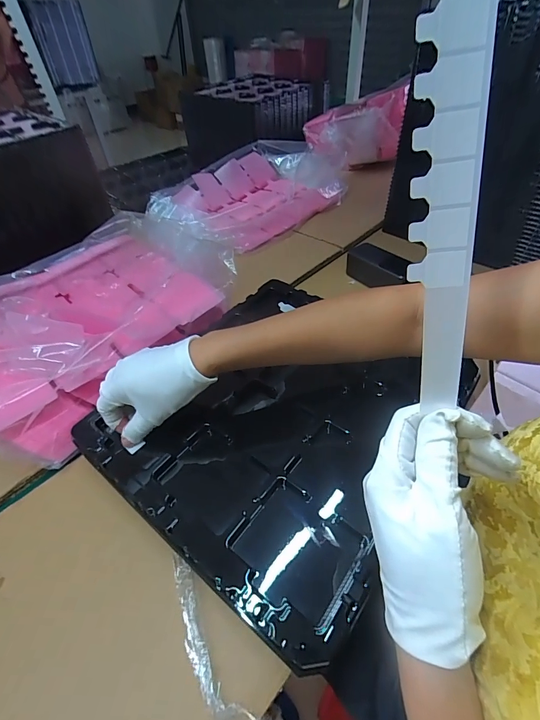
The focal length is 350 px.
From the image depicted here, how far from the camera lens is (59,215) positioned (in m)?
0.72

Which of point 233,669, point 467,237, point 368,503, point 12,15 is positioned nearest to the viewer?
point 467,237

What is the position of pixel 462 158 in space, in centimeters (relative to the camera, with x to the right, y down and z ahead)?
(9.0, -9.4, 16.0)

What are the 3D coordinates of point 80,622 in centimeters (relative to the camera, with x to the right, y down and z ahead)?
(-25.9, 35.8, 48.7)

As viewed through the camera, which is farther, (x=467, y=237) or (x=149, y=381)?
(x=149, y=381)

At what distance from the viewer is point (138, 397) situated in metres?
0.35

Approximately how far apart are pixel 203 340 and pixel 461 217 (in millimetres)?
266

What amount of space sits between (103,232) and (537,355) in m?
0.69

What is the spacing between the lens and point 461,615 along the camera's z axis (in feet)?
0.59

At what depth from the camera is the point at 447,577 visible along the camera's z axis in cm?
18.0

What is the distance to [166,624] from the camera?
50.9 cm

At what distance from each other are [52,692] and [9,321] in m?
0.44

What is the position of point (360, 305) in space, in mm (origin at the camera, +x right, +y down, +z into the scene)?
(91, -56, 349)

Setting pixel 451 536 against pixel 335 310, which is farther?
pixel 335 310

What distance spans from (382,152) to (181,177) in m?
0.57

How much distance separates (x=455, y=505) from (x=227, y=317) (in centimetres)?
40.1

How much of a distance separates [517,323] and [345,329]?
0.14 m

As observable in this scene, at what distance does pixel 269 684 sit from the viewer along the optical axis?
284 millimetres

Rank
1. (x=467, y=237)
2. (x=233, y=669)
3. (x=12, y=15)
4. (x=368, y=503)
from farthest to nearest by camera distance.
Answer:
(x=12, y=15) → (x=233, y=669) → (x=368, y=503) → (x=467, y=237)

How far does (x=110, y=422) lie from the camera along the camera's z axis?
0.39m

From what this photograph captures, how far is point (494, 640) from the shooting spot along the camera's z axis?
201 millimetres

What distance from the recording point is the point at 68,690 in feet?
1.42
